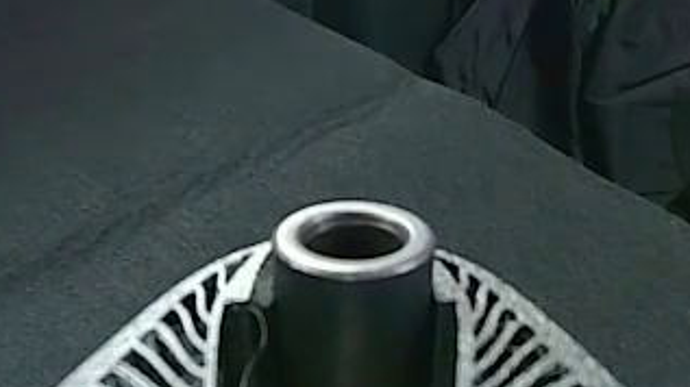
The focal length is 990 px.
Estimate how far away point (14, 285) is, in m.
0.314
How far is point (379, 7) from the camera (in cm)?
72.3
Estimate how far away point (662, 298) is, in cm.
38.5
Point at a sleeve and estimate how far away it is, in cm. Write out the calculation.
Pixel: (349, 383)
Endpoints: (270, 363), (431, 369)
Apparent span = sqrt((431 - 270)^2 + (369 - 363)^2) = 161 px
True span: about 2.0 cm
Depth = focal length * true span / apparent span = 990 * 2.0 / 161 = 12.3 cm
